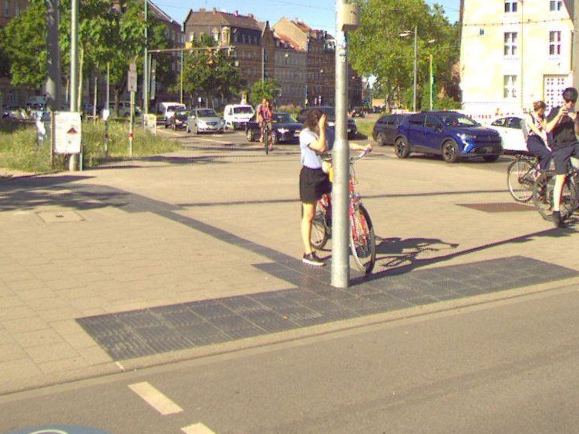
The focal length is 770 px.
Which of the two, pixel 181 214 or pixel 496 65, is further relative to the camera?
pixel 496 65

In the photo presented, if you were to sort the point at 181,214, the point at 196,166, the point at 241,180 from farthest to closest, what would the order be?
the point at 196,166 → the point at 241,180 → the point at 181,214

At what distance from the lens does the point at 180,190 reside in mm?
12912

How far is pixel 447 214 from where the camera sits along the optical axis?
11.1m

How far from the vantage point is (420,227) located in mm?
9944

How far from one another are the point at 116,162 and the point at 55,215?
8.45 m

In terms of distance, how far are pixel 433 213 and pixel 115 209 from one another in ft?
14.6

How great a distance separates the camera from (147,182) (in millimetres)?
13944

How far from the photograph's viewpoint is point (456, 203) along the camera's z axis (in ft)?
40.4

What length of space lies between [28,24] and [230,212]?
5884 cm

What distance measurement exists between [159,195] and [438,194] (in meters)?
4.76

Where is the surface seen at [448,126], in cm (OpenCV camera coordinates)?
(500, -278, 2447)

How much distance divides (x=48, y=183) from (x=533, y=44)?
2283 inches

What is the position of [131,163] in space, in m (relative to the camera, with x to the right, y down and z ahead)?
(-3.69, -1.19, 17.64)

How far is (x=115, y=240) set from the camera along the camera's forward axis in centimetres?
825

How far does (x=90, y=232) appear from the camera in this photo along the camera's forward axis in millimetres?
8669

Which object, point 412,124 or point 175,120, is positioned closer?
point 412,124

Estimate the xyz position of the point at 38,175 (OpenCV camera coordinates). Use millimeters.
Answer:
(-4917, -782, 14693)

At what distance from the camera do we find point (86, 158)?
1847 centimetres

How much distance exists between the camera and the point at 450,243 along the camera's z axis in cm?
897

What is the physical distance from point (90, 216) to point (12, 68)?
62.3m

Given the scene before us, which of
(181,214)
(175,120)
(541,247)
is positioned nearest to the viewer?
(541,247)

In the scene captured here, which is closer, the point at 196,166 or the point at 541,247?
the point at 541,247
